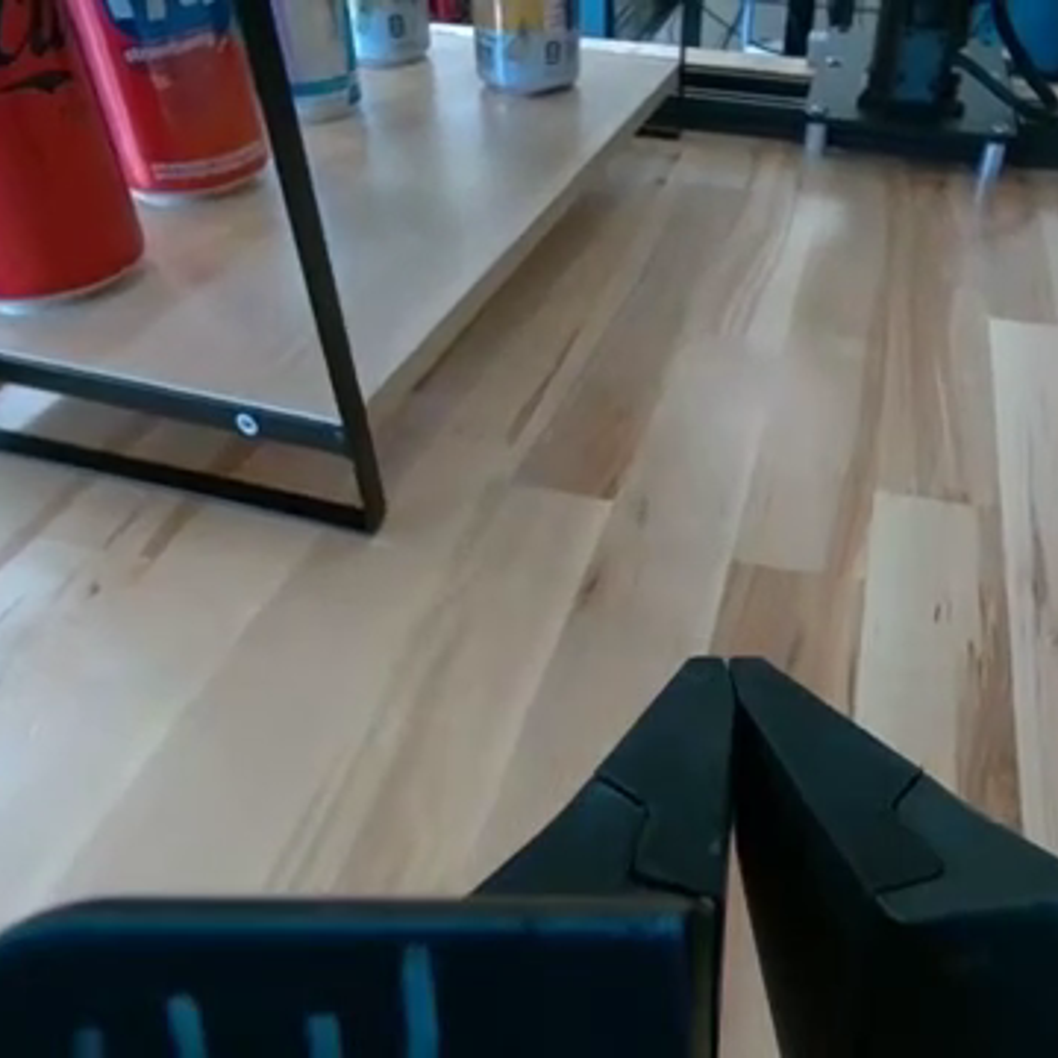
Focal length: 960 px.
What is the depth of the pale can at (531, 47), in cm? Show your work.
Actual size: about 5.4 cm
Endpoints: (477, 47), (577, 47)
Apparent size = 577 - 477 = 100 px
Distance from the camera = focal length * actual size / apparent size = 960 * 5.4 / 100 = 51.8 cm
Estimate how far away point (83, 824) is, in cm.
23.4
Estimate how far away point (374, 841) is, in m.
0.233
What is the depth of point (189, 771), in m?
0.247
